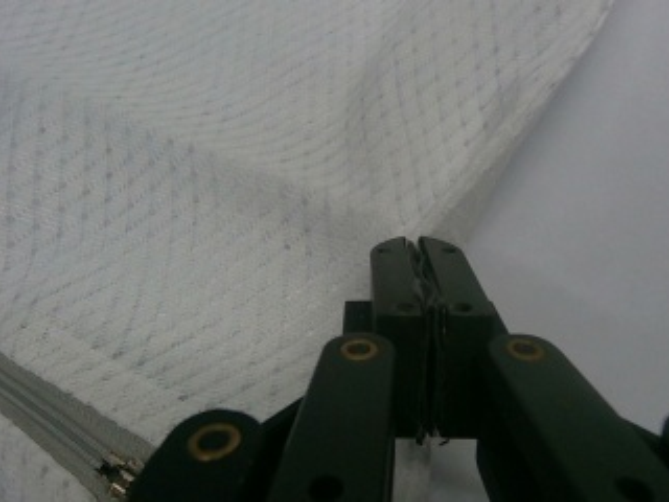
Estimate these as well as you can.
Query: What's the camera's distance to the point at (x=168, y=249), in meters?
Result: 0.122 m
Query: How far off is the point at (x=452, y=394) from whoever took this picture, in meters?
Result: 0.075 m
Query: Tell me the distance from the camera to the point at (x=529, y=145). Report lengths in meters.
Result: 0.128 m
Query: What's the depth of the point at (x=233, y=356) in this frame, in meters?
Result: 0.101 m
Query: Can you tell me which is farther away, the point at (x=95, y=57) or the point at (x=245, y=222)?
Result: The point at (x=95, y=57)
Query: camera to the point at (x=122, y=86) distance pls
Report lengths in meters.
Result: 0.164 m
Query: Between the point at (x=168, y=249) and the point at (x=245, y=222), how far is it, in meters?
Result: 0.021 m
